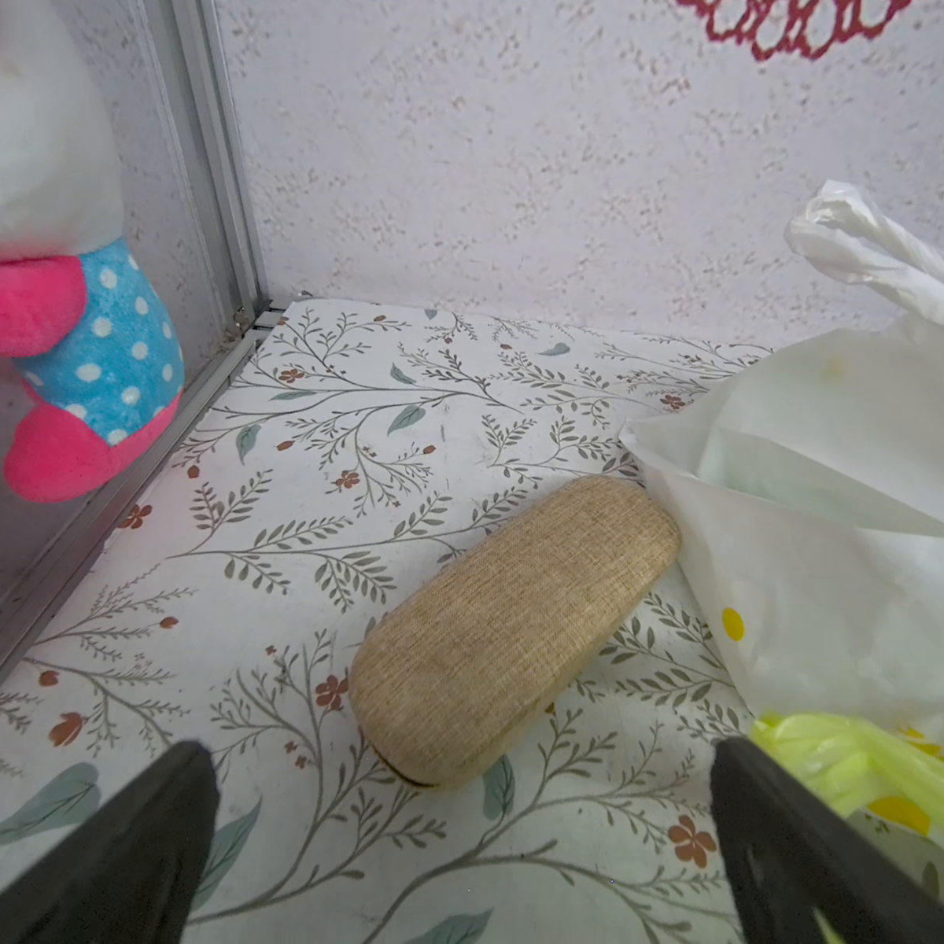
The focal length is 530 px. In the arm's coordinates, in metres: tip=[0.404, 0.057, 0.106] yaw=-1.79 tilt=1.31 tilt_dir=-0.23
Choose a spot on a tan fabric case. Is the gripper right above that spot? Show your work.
Tan fabric case: at (513, 628)
Where the gripper would land: (469, 896)
Gap right in the picture ≈ 0.014 m
Gap up in the picture ≈ 0.062 m
Picture right, in the arm's axes = (cos(yaw), sin(yaw)) = (cos(-1.79), sin(-1.79)) = (-0.217, -0.976)
Picture up, in the arm's axes = (-sin(yaw), cos(yaw)) = (0.976, -0.217)
Move = gap right × picture right + gap up × picture up = 0.014 × (-0.217, -0.976) + 0.062 × (0.976, -0.217) = (0.057, -0.027) m
Goal = tip + move = (0.404, 0.057) + (0.057, -0.027) = (0.461, 0.030) m
Distance to move = √(0.057² + (-0.027)²) = 0.063 m
Lined up (within 0.02 m)? 0.063 ≥ 0.02, so no
